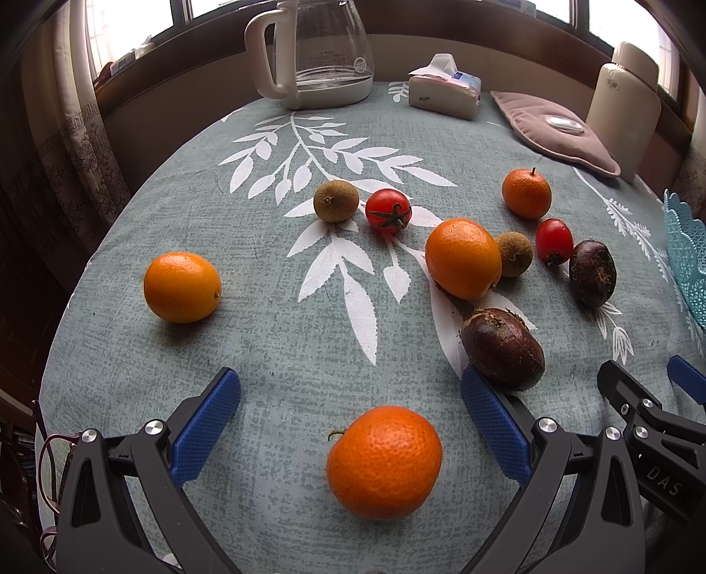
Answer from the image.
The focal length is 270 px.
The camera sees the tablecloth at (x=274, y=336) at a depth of 12.2 cm.
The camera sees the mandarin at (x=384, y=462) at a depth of 6.0 cm.
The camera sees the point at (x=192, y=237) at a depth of 16.4 cm.
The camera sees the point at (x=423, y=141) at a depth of 22.1 cm.
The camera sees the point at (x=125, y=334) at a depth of 11.9 cm.
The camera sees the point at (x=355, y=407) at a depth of 10.1 cm.
